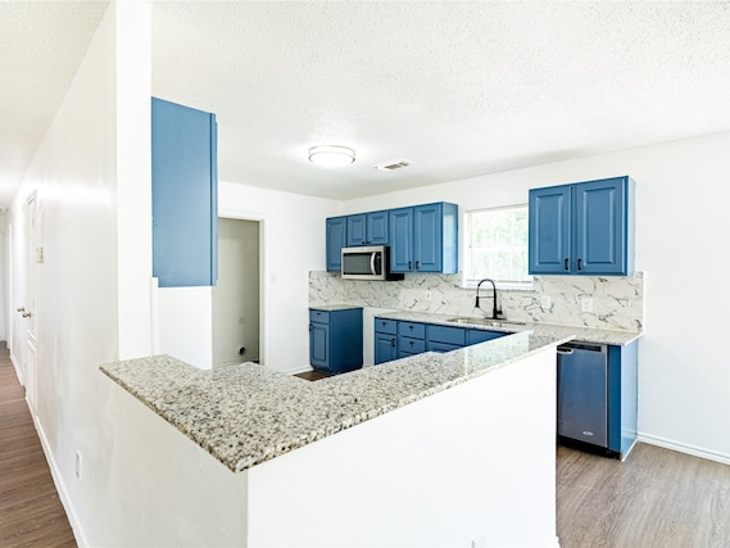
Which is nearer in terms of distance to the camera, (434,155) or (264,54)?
(264,54)

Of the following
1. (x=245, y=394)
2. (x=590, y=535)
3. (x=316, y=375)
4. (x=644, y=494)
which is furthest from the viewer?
(x=316, y=375)

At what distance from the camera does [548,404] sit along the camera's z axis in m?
1.93

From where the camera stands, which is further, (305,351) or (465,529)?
(305,351)

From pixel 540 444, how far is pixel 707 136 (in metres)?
2.79

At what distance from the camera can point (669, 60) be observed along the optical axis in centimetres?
197

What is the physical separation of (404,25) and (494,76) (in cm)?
69

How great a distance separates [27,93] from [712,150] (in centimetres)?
462

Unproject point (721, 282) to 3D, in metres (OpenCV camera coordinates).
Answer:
(2.62, 0.07, 3.02)

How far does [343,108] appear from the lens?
2.51m

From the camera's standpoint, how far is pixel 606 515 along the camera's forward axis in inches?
91.7

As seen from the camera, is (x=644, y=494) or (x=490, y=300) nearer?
(x=644, y=494)

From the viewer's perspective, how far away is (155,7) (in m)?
1.52

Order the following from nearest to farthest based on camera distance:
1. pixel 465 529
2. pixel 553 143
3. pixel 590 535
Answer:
pixel 465 529, pixel 590 535, pixel 553 143

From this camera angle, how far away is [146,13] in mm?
1519

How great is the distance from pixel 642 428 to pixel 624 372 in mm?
721

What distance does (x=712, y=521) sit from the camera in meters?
2.29

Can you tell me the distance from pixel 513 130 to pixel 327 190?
8.82 ft

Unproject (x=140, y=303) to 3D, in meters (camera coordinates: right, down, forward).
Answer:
(-0.85, 0.11, 1.48)

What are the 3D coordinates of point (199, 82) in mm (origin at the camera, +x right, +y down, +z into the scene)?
(-896, -1033, 2123)

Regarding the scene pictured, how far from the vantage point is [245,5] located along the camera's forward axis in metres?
1.53

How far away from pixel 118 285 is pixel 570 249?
3.27 meters

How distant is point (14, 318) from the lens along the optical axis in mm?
5262
